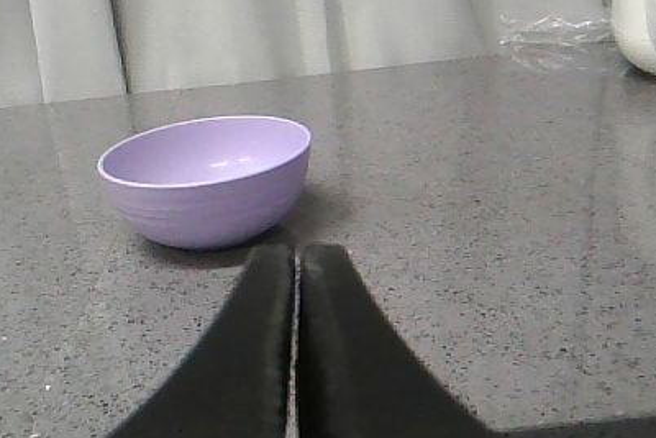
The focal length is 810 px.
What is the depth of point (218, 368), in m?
0.083
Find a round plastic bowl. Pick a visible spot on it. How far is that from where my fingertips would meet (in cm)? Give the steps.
Where the fingertips would meet: pixel (299, 304), depth: about 12.0 cm
Round plastic bowl: pixel (207, 186), depth: about 44.8 cm
Forward = object depth - fingertip depth = 44.8 - 12.0 = 32.8 cm
Right of the fingertips: about -5.1 cm
Down from the fingertips: about 1.6 cm
Distance = sqrt(forward^2 + right^2 + down^2) = sqrt(32.8^2 + (-5.1)^2 + 1.6^2) = 33.2 cm
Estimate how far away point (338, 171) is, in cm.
61.5
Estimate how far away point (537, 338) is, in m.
0.375
